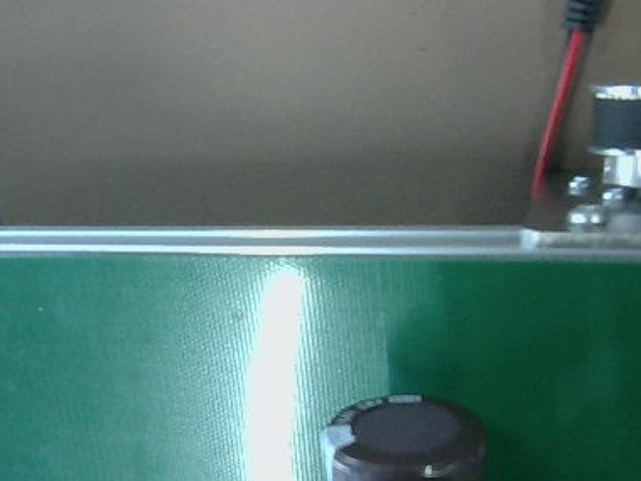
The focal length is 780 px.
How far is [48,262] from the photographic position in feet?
0.60

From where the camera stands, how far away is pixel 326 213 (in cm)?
23.0

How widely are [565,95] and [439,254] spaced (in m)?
0.07

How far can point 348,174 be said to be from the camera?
22.5cm

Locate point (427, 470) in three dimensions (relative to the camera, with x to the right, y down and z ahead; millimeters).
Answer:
(19, 40, 134)

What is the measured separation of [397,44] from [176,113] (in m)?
0.07

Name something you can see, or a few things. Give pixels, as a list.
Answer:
- red wire [562,103]

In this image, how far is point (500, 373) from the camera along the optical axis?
15.4 cm

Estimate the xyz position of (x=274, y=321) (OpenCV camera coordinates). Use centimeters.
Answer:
(-1.0, 1.7, 16.8)

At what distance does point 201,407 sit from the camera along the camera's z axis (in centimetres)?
17.9

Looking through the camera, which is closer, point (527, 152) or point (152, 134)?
point (527, 152)

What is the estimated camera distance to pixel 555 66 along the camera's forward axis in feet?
0.66

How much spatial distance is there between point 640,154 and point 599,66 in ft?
0.15

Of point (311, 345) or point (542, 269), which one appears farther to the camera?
point (311, 345)

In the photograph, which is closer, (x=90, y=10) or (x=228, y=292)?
(x=228, y=292)

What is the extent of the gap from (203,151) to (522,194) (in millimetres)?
95

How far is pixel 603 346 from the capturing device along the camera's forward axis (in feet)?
0.48

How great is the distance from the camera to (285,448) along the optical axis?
175 mm
